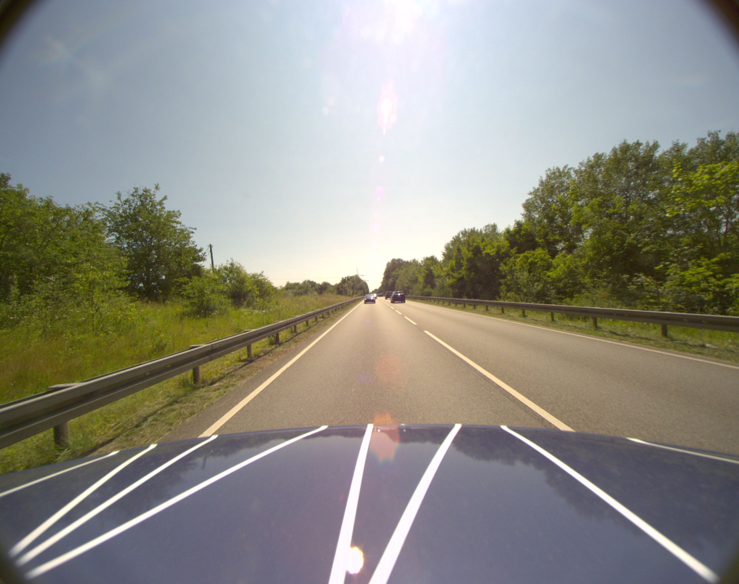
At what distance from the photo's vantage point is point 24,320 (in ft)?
22.8

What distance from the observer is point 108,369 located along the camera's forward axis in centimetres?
548

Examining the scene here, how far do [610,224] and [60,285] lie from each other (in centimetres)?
2930

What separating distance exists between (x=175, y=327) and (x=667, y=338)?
15080 mm

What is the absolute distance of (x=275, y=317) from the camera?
13.3 meters

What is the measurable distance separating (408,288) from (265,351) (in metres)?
57.1

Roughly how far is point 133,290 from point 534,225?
35.1m

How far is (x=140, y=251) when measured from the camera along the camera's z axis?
672 inches

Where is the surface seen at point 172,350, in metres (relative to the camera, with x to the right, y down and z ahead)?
(-5.11, 1.42, 6.67)

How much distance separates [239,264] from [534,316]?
17.1m

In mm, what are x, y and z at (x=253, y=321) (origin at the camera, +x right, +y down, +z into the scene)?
(-5416, 1217, 11931)

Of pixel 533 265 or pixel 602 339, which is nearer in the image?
pixel 602 339

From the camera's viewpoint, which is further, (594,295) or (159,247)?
(159,247)

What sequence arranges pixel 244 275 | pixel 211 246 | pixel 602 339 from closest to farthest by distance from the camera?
1. pixel 602 339
2. pixel 244 275
3. pixel 211 246

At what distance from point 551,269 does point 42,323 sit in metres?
25.8

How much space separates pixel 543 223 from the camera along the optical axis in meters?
29.5

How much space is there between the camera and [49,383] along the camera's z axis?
4.57m

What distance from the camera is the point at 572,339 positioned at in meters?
7.78

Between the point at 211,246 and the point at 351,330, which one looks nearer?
the point at 351,330

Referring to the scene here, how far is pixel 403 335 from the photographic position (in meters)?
9.71

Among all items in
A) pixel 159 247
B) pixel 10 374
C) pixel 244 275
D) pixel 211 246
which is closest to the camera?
pixel 10 374

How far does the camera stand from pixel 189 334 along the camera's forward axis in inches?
344

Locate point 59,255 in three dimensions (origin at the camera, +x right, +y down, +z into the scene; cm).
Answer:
(-1091, -140, 909)
